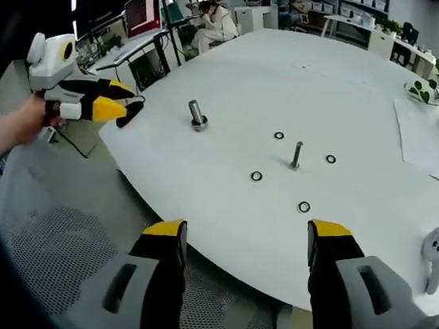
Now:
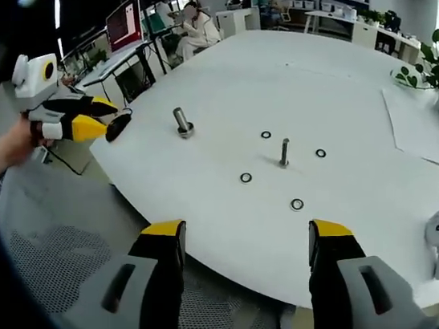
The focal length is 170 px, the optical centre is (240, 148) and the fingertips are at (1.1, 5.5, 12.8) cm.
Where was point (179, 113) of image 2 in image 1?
[194, 106]
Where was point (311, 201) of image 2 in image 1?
[318, 204]
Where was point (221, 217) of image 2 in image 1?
[228, 213]
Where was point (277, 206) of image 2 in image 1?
[284, 208]
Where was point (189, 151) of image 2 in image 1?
[202, 144]
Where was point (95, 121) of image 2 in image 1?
[116, 104]
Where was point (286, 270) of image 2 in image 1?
[288, 272]
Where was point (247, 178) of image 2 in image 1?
[258, 177]
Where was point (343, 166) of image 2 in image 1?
[352, 173]
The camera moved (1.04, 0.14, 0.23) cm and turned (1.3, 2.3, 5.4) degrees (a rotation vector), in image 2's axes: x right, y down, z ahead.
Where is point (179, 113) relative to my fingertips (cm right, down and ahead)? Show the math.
Match in image 1: (194, 106)
Lens distortion: small
With the camera's turn undone = (194, 106) rotated by (-1.3, -2.3, -5.4) degrees = (183, 114)
Disparity in x = 183 - 179 = 4 px, too small to triangulate
Estimated depth ≈ 31.6 cm
Right of the camera ≈ -12.0 cm
Down from the camera ≈ -6.9 cm
Offset = (right, down, depth) - fingertips = (-12.0, -6.9, 31.6) - (1.1, 5.5, 12.8) = (-13.1, -12.4, 18.8) cm
Between the fingers? no
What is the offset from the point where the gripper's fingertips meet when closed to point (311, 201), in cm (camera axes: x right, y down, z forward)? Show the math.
Match in image 1: (318, 204)
Lens distortion: too large to triangulate
Estimated depth ≈ 22.9 cm
Right of the camera ≈ 10.7 cm
Down from the camera ≈ 7.9 cm
Offset = (right, down, depth) - fingertips = (10.7, 7.9, 22.9) - (1.1, 5.5, 12.8) = (9.6, 2.4, 10.1) cm
Between the fingers? no
